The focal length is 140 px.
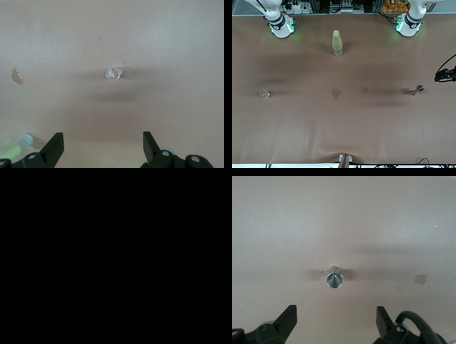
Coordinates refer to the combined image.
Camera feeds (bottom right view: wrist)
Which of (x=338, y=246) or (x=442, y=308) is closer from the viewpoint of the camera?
(x=338, y=246)

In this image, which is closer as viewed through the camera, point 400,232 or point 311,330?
point 400,232

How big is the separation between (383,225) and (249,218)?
0.466m

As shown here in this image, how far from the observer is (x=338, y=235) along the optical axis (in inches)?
19.18

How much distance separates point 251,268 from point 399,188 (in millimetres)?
599

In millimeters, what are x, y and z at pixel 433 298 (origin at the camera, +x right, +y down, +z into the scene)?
(367, 155, 560)

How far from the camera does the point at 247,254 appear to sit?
47.4 cm

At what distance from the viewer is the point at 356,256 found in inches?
19.89

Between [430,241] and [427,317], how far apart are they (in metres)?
0.320

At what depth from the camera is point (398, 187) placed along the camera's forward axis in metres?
0.475

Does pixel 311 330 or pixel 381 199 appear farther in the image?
pixel 311 330

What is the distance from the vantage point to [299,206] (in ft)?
1.512

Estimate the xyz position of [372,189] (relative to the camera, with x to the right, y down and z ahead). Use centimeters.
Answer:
(9.6, -25.2, 46.9)

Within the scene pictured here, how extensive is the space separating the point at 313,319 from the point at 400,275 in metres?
0.385

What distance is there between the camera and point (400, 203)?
485 millimetres

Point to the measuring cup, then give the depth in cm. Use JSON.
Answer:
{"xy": [335, 279], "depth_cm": 39.9}

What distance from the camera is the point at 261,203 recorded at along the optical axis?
0.450 meters

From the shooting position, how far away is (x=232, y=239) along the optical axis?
46.2 centimetres
